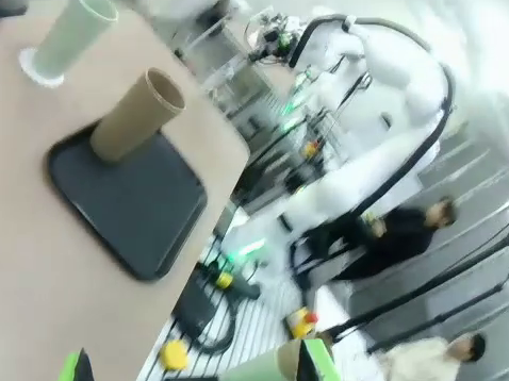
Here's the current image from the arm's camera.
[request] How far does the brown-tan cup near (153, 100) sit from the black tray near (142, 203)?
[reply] Approx. 0.186 meters.
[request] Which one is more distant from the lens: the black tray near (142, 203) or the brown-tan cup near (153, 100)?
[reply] The black tray.
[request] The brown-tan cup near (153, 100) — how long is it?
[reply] Approx. 0.169 meters.
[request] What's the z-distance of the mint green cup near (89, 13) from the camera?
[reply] Approx. 0.509 meters.
